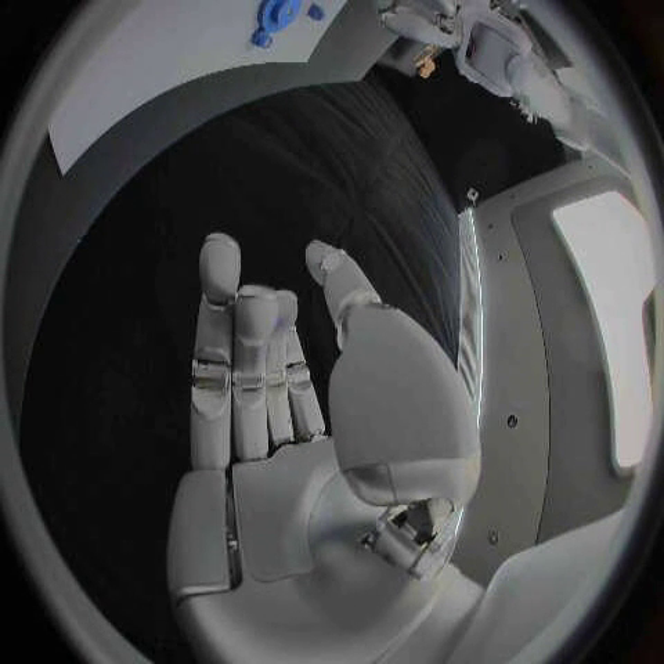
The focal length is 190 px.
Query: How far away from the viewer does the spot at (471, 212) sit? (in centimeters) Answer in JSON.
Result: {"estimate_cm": 204.7}
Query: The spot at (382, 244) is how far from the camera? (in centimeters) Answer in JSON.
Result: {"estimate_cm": 90.1}
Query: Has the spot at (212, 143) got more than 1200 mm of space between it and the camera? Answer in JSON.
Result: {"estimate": false}
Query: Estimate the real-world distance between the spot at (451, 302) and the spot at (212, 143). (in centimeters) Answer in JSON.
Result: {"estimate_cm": 172.3}
